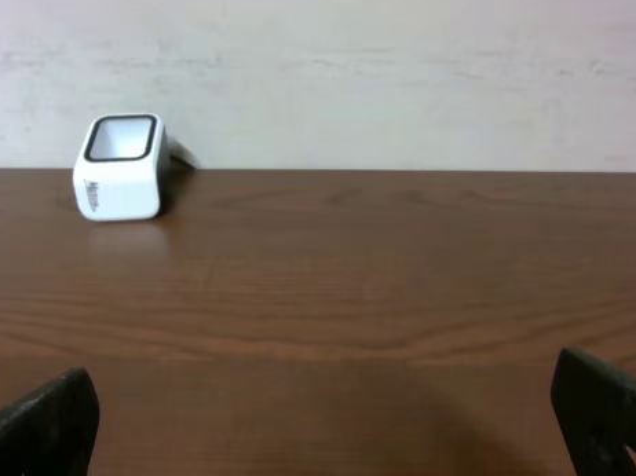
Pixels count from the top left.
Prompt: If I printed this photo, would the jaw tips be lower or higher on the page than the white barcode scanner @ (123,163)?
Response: lower

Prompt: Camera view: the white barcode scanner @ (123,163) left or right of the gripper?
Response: left

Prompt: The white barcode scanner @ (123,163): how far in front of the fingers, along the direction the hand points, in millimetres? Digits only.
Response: 385

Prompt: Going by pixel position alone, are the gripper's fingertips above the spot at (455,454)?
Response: yes

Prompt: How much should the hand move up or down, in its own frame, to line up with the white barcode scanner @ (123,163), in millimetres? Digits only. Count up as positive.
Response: -52

